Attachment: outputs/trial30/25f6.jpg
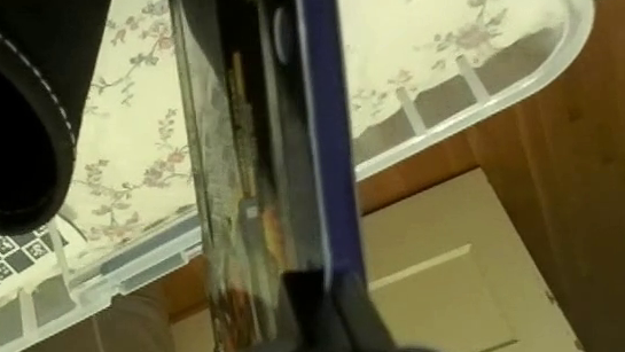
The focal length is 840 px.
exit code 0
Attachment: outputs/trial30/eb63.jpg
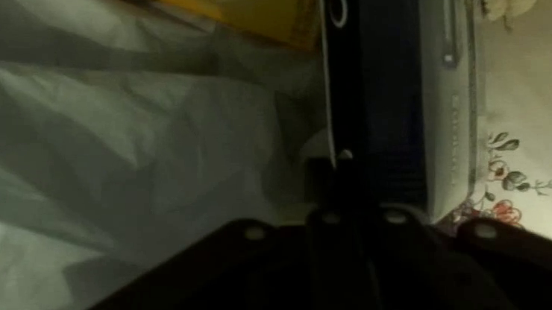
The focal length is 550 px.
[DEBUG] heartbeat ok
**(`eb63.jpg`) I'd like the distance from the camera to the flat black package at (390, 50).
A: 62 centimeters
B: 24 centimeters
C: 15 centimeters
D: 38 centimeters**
C

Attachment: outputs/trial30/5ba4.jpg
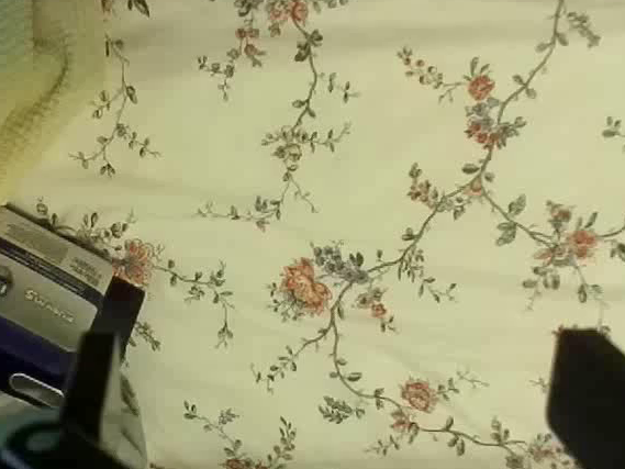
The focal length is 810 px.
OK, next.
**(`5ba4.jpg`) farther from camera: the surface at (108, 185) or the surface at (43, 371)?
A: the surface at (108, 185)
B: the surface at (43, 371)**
A

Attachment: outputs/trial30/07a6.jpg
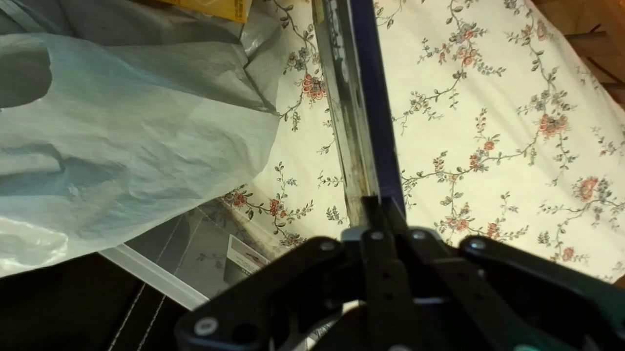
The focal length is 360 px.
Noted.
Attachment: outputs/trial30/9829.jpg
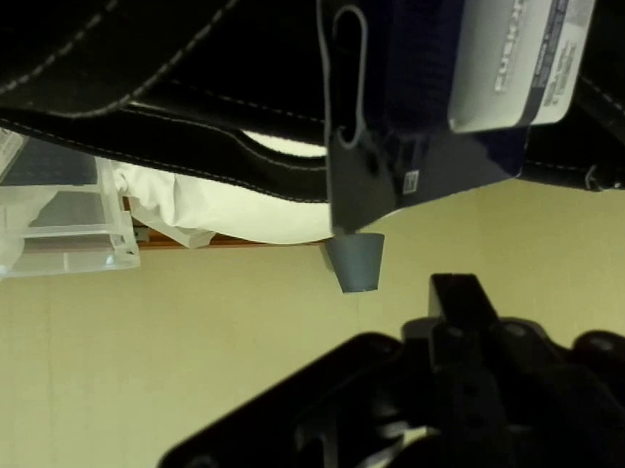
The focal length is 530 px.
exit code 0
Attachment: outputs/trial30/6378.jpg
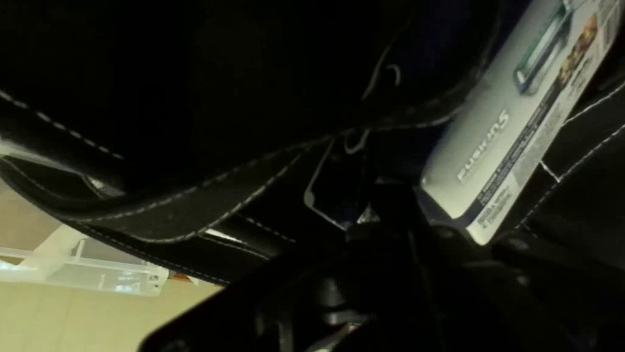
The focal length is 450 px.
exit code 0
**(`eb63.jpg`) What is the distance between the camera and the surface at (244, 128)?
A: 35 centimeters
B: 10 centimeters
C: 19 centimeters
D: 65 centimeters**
C

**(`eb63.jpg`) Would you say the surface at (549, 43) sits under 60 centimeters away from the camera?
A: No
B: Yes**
B

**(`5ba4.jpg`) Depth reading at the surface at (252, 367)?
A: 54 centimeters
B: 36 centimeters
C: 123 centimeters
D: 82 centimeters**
A

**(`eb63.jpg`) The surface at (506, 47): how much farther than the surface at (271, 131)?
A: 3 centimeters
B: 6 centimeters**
B

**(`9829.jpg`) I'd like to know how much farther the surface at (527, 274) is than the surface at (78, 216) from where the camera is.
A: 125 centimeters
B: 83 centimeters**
A

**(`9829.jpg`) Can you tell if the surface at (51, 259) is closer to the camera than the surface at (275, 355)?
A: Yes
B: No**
A

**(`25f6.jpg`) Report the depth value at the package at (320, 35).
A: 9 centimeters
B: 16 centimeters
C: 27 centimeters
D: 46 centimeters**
B

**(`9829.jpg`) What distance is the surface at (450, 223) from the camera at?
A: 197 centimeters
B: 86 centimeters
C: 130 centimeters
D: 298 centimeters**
A

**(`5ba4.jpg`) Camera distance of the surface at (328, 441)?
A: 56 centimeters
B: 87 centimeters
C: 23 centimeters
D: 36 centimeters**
A

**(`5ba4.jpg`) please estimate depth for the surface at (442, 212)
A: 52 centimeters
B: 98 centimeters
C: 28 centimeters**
A

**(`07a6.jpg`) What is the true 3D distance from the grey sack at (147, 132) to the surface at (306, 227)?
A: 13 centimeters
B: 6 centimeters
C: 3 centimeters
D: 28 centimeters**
D

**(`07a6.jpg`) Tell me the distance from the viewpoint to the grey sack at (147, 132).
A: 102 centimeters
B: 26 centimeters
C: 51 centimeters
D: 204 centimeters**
B

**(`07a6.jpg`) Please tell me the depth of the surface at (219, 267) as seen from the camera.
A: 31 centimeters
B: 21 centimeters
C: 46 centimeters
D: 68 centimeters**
A

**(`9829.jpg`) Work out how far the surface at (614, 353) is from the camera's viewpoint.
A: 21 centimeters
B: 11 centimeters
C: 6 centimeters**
B

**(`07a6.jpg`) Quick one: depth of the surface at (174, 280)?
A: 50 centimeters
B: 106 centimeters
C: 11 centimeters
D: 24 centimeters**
D

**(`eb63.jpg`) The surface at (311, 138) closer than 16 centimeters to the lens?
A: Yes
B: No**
B

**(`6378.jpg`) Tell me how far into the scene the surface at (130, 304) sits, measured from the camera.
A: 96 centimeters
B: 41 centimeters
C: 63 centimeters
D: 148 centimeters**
D

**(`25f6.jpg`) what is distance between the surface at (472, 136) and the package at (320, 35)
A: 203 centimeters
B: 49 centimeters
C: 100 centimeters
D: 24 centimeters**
A

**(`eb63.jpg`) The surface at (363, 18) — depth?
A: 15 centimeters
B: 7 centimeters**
A

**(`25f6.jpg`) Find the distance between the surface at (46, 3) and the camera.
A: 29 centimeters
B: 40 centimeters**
A

